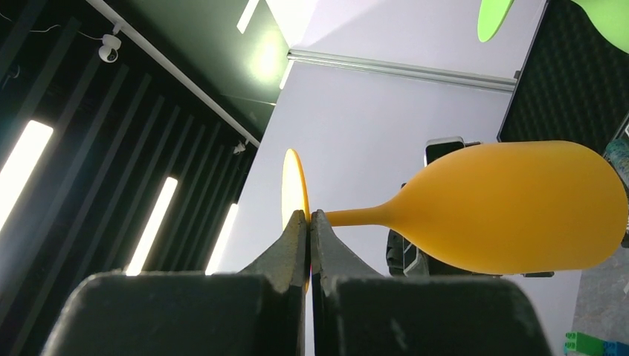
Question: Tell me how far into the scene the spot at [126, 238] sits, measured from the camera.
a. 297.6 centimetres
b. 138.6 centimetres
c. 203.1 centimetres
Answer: c

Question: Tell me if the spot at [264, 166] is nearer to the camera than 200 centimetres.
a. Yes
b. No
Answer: a

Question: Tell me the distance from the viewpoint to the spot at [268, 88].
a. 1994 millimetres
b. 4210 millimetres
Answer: a

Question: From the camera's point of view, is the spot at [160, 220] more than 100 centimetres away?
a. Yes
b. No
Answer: a

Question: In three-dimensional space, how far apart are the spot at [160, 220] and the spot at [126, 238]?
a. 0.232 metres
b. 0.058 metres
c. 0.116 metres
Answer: a

